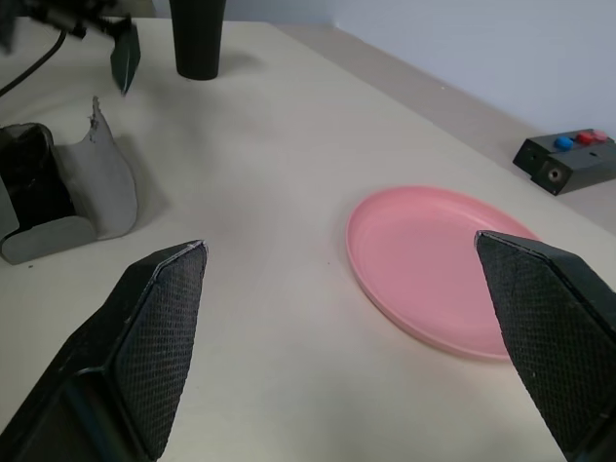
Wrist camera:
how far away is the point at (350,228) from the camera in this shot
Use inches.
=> 13
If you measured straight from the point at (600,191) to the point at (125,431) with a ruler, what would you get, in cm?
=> 62
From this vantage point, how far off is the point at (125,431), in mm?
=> 60
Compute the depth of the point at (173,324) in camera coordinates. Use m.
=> 0.08
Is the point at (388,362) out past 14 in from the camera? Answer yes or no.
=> No
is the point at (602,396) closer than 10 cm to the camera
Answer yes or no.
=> Yes
